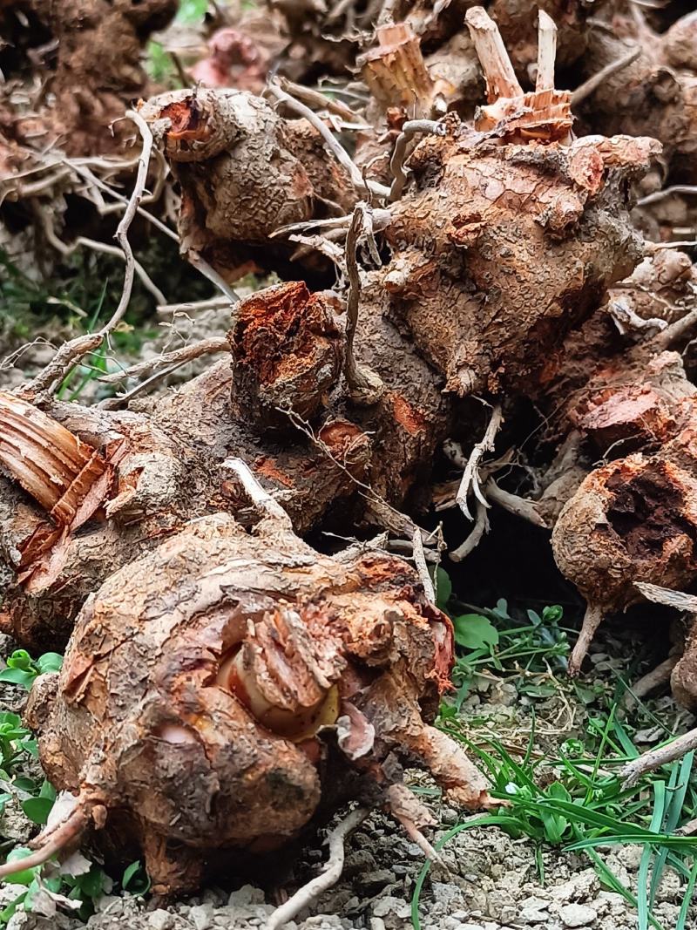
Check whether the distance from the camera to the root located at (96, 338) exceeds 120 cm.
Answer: No.
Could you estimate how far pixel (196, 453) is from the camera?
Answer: 53.6 cm.
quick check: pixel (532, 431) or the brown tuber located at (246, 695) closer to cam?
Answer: The brown tuber located at (246, 695).
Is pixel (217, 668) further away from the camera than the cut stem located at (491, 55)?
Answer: No.
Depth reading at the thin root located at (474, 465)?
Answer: 55.1 cm.
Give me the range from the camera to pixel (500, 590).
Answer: 63.0 cm.
